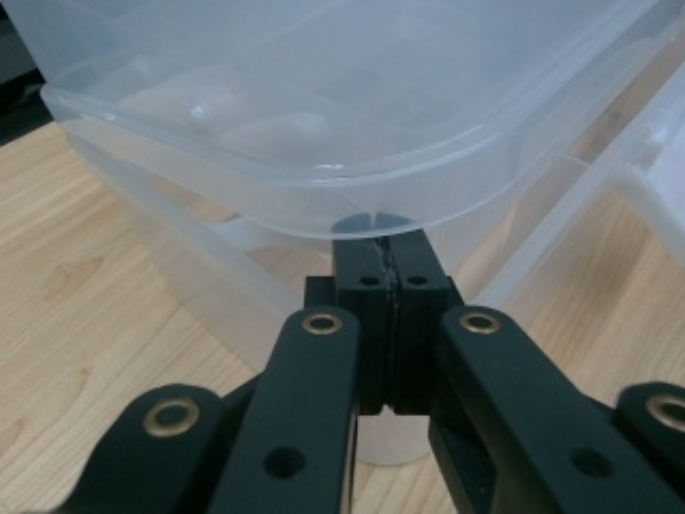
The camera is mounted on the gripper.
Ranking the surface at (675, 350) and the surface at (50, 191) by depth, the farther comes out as the surface at (50, 191).
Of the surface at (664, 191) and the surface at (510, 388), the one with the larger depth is the surface at (664, 191).
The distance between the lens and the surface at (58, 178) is 33.2 cm.
